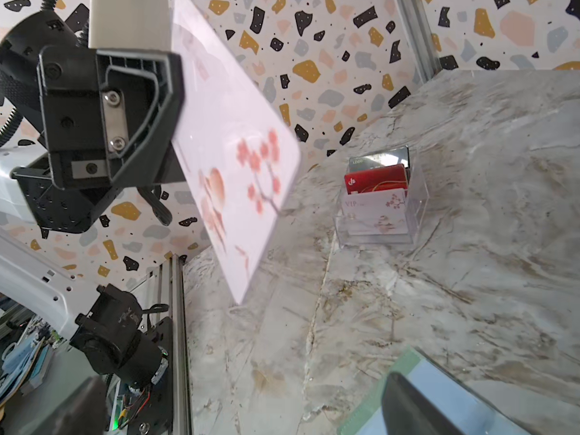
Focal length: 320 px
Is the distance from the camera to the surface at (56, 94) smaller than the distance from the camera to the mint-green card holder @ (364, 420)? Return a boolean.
true
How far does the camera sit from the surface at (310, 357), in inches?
Somewhere near 15.1 in.
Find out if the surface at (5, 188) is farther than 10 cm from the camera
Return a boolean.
true
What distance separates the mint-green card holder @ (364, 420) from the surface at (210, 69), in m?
My estimate is 0.311 m.
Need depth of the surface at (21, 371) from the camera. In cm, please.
The camera is 64.0 cm from the surface at (21, 371).
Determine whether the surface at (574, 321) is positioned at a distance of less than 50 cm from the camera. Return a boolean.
true
